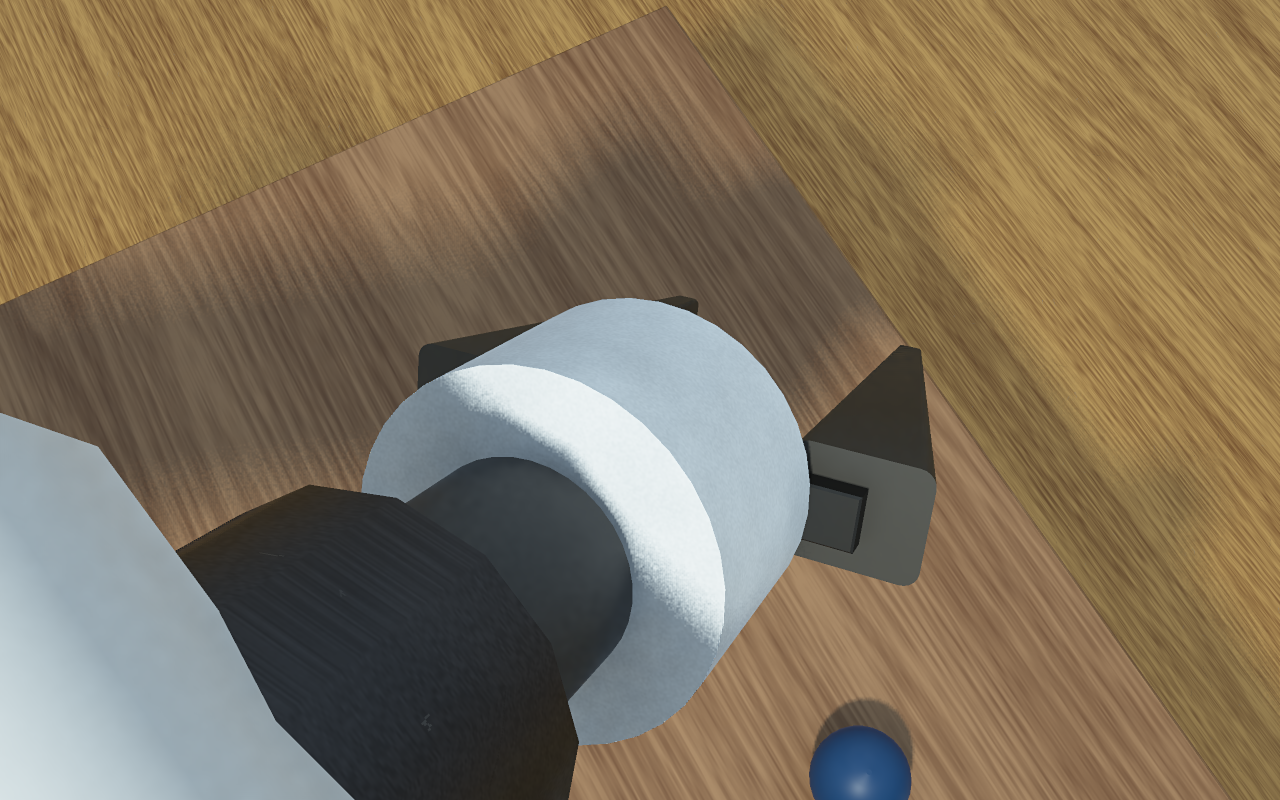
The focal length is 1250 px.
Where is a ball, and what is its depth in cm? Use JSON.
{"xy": [859, 767], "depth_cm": 47.8}
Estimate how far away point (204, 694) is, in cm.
12.3
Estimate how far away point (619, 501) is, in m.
0.22
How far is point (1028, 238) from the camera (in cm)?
154.9
